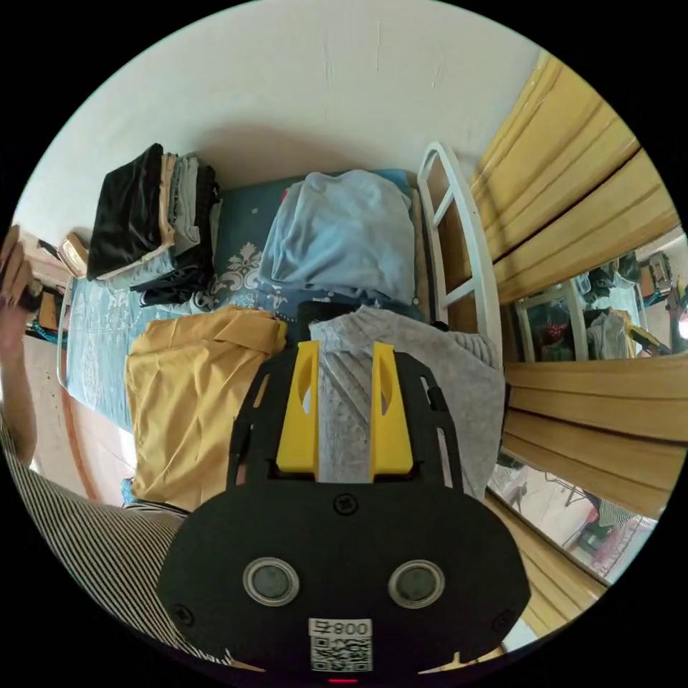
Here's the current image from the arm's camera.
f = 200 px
- which is nearer, pixel column 241, row 279 or pixel column 372, row 211
- Pixel column 372, row 211 is closest.
- Report the depth value at the bed seen at column 236, row 215.
- That's 0.618 m.
- Point to a light blue garment, then give the depth in meters.
- column 345, row 230, 0.453 m
- how far away is pixel column 225, row 199 from the camera in this shot
- Around 0.618 m.
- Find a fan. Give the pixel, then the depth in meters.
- I can't find the fan in this picture.
